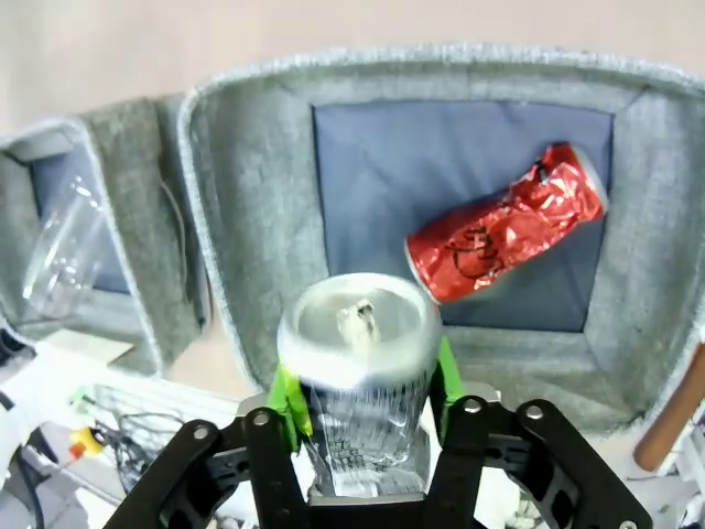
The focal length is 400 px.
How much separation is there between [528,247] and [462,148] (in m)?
0.081

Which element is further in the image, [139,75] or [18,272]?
[18,272]

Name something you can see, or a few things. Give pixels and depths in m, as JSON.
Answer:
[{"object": "silver-topped can", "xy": [359, 364], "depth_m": 0.102}, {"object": "CAN basket", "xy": [209, 219], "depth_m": 0.212}, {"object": "red can", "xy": [506, 236], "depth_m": 0.223}]

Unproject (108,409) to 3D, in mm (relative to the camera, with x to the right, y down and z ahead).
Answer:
(-505, 282, 687)

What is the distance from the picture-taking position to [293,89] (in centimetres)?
24.3

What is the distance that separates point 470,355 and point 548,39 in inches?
9.43

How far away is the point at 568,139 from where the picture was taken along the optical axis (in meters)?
0.231

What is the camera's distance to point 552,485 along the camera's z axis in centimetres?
8.3

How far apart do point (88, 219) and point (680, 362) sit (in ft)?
1.707

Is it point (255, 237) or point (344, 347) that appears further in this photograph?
point (255, 237)

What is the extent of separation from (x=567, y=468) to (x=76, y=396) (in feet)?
2.878

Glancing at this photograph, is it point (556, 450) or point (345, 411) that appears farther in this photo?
point (345, 411)

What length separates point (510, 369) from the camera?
0.287 meters

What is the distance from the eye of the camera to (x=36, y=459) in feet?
6.055

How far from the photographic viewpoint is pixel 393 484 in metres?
0.115

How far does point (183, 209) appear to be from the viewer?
0.989 ft

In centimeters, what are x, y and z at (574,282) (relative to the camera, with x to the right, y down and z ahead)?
(16.5, 0.7, 26.7)

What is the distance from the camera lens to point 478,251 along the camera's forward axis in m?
0.230
